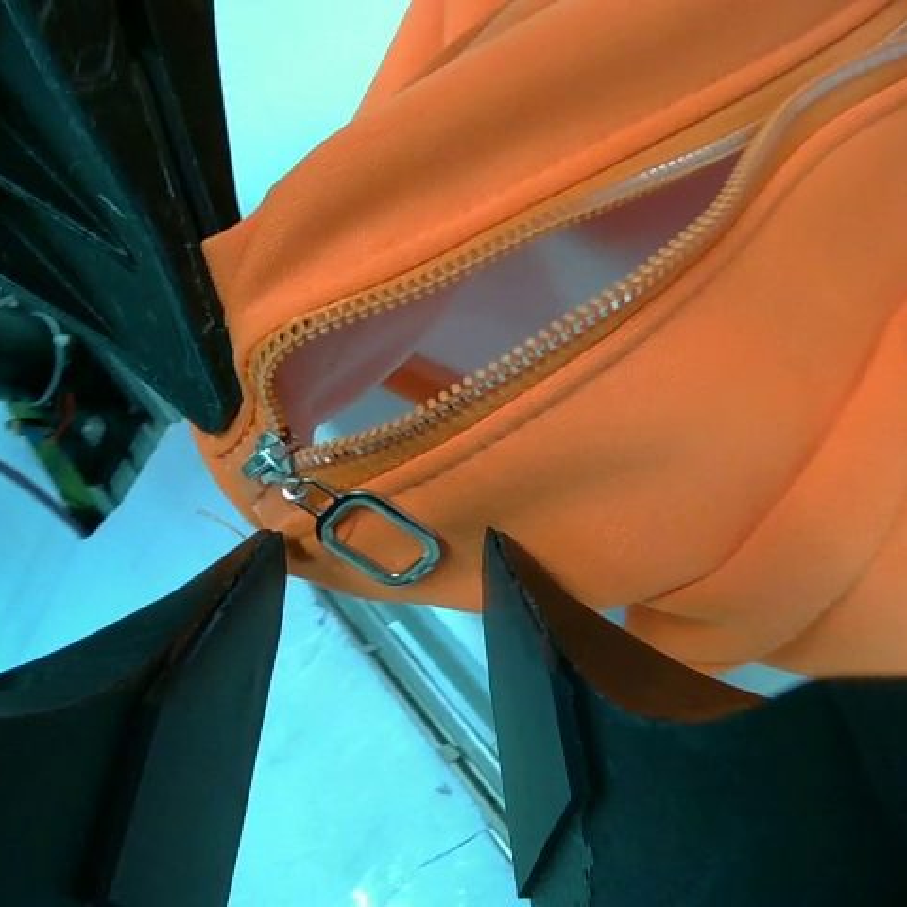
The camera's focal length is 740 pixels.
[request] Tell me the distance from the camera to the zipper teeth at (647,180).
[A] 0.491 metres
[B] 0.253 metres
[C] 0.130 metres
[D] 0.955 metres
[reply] [C]
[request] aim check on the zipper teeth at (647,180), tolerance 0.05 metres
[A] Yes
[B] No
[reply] [B]
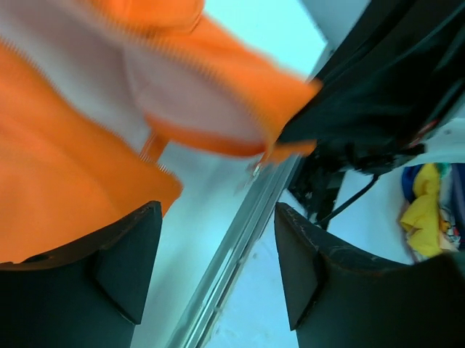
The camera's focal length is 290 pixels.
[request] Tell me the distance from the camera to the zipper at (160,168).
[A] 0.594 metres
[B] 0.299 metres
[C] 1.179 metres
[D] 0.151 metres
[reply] [B]
